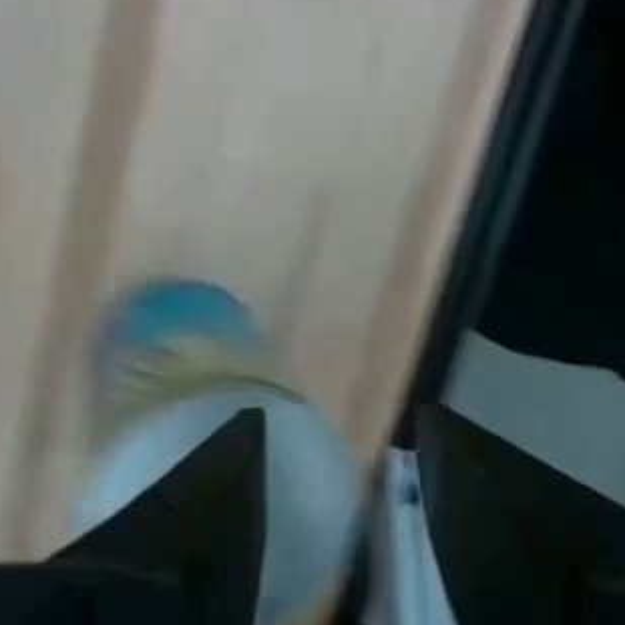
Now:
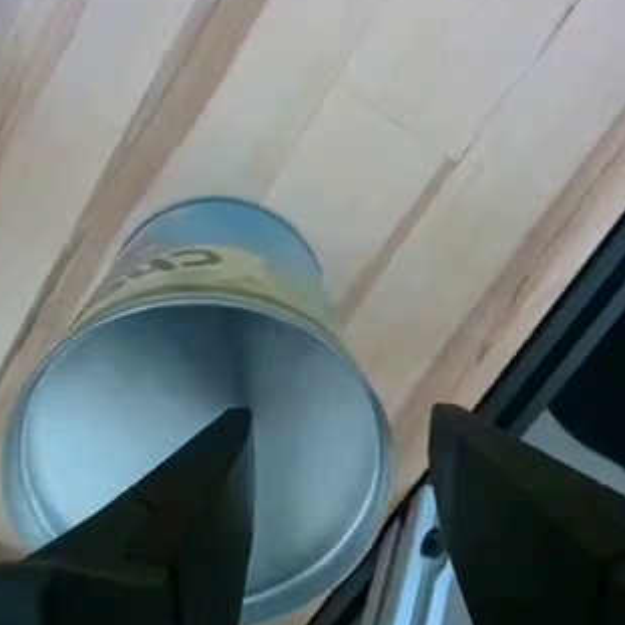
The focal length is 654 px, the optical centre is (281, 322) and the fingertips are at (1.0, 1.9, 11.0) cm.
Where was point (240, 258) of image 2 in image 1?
[191, 346]
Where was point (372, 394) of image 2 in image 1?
[330, 419]
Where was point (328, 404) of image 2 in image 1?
[302, 436]
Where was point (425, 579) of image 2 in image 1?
[414, 532]
